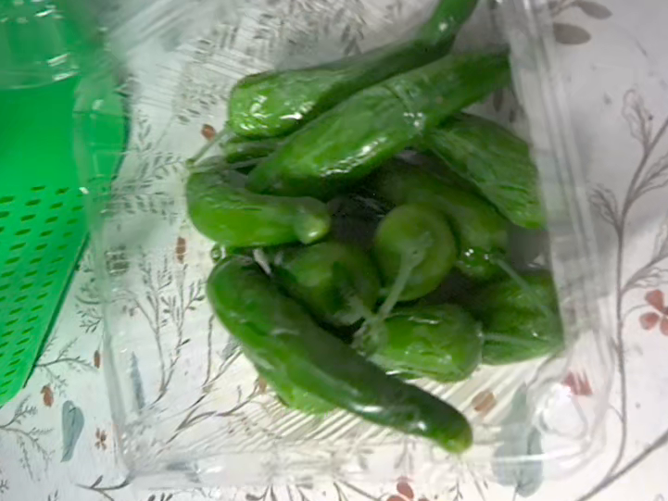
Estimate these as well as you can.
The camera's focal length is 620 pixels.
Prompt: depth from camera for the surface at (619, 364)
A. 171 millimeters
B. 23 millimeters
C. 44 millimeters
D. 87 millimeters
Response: A

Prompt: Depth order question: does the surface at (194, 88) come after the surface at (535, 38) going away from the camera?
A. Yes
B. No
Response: A

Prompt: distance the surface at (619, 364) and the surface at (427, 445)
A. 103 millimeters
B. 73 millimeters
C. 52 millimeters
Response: B

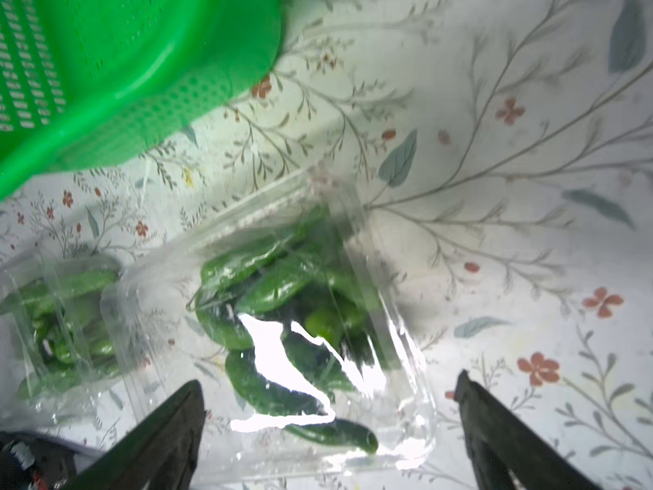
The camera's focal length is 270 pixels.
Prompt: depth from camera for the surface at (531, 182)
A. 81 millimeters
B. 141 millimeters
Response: B

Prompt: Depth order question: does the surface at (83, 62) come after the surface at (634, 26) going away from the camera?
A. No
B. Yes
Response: B

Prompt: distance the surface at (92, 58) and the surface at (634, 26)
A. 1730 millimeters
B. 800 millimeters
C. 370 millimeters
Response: C

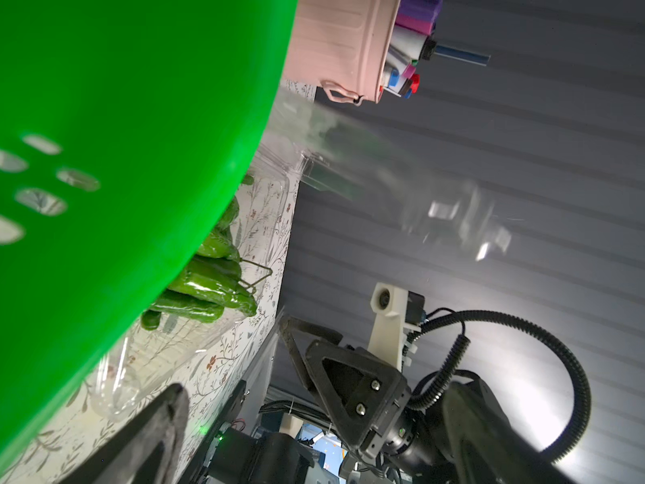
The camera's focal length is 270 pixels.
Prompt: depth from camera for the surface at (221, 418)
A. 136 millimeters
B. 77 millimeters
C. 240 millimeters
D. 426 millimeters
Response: D

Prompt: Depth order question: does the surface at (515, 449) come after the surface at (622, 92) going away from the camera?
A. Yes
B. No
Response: B

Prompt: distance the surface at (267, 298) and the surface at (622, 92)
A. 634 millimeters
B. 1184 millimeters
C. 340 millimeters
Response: A

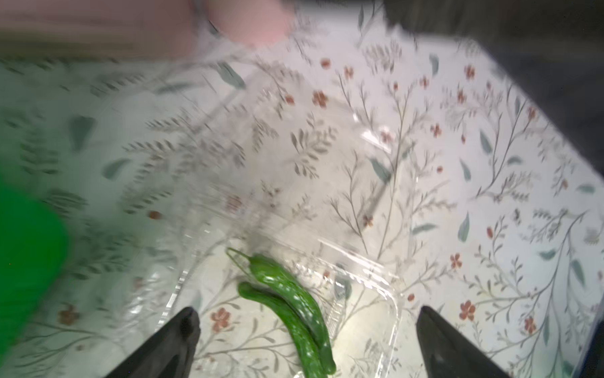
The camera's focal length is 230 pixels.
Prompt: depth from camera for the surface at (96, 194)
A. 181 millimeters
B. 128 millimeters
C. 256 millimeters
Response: A

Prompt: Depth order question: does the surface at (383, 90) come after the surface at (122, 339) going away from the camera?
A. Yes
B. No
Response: A

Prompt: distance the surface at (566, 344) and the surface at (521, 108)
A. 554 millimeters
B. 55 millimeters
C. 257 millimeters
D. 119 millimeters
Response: C

